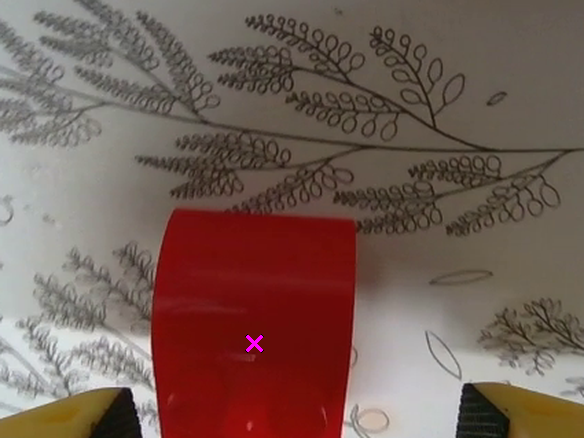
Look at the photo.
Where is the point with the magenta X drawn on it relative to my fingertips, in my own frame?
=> 0.007 metres to the left, 0.017 metres up, 0.003 metres back
